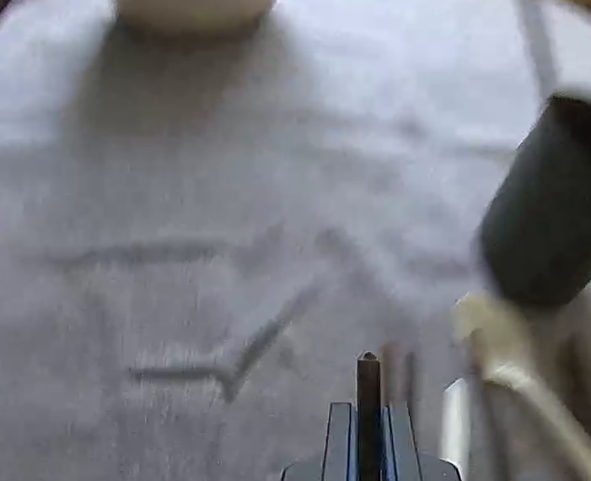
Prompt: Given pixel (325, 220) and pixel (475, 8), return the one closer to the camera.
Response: pixel (325, 220)

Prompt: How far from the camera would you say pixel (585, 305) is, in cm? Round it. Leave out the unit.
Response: 28

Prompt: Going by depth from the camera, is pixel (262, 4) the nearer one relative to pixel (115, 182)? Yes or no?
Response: no

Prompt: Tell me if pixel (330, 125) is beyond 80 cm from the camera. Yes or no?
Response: no

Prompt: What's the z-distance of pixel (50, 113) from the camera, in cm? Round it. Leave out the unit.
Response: 34

